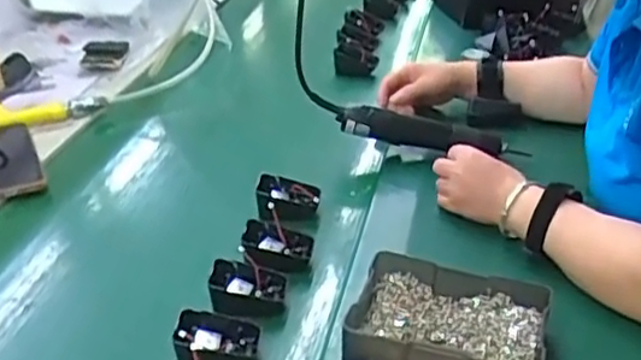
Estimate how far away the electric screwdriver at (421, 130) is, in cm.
90.9
